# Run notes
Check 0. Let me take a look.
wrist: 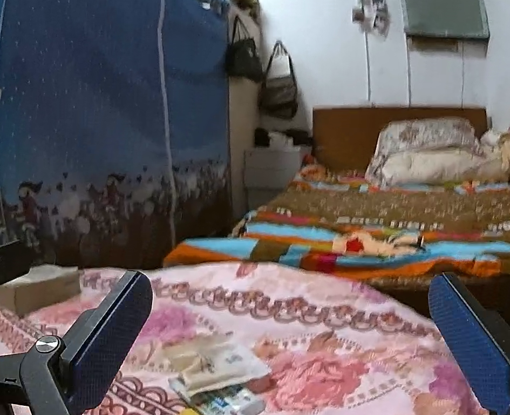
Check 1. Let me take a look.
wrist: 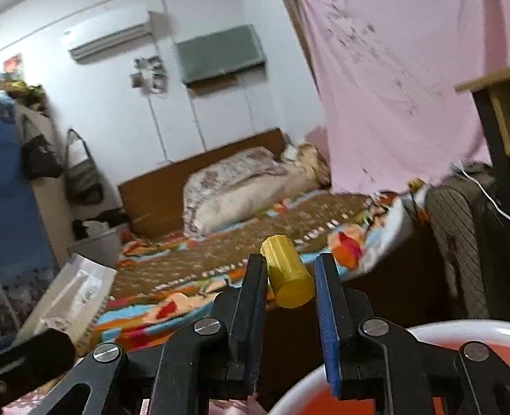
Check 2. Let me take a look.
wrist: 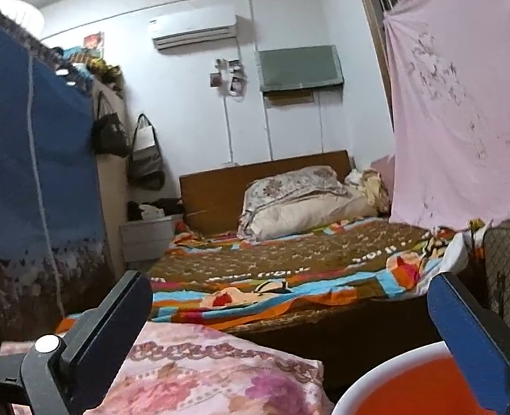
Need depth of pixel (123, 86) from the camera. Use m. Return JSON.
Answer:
{"result_m": 2.73}
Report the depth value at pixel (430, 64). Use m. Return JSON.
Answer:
{"result_m": 1.33}
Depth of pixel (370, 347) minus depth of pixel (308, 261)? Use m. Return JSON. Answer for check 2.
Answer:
{"result_m": -0.60}
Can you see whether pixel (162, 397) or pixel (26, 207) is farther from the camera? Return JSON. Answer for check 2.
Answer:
{"result": "pixel (26, 207)"}
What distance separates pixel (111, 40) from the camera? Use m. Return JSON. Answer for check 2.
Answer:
{"result_m": 2.71}
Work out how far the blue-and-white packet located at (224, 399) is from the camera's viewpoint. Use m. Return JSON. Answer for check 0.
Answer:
{"result_m": 0.20}
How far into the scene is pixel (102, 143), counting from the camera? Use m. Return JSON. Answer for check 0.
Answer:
{"result_m": 1.04}
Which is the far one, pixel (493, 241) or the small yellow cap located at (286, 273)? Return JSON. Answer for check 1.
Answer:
{"result": "pixel (493, 241)"}
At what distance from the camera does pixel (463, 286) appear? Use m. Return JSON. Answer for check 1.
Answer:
{"result_m": 0.67}
